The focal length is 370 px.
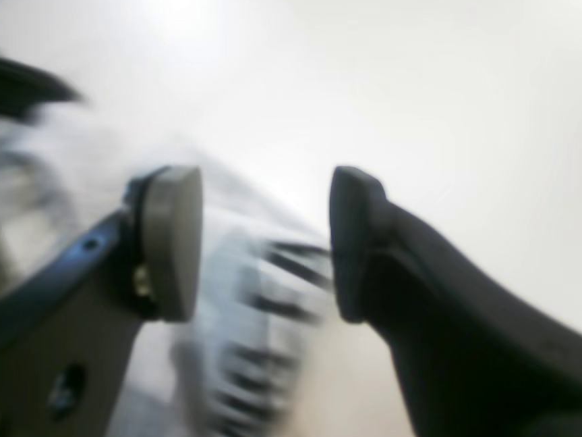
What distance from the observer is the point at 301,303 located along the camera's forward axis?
0.232m

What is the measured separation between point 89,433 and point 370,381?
0.170 m

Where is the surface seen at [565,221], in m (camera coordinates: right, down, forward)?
(0.155, 0.001, 0.222)

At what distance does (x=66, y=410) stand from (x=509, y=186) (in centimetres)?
24.6

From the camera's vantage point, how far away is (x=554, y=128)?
0.783ft

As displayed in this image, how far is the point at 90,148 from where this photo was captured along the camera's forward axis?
0.975ft

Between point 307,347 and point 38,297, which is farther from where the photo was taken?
point 307,347

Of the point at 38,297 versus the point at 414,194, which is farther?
the point at 414,194

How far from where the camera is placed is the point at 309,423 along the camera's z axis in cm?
21.1

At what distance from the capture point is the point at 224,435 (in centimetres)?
21.6

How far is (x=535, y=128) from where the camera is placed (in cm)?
24.0

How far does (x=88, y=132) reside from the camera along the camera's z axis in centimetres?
30.2

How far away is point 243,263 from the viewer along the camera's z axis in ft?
0.805

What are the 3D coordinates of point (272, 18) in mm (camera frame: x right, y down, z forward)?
(-16, -166, 305)

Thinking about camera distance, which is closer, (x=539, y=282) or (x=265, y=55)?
(x=539, y=282)

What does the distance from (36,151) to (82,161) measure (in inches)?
2.09

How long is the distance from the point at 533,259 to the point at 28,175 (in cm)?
37.6

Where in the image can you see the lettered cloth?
[261,321]
